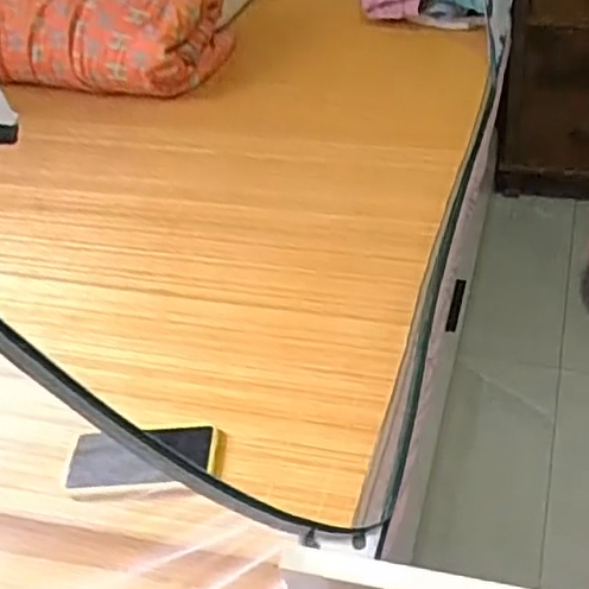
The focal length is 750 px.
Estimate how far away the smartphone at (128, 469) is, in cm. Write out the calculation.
Opposite edges: (69, 462), (218, 453)
True span across the view ≈ 17.3 cm
Apparent span = sqrt((218 - 69)^2 + (462 - 453)^2) = 149 px
Depth = focal length * true span / apparent span = 750 * 17.3 / 149 = 87.1 cm
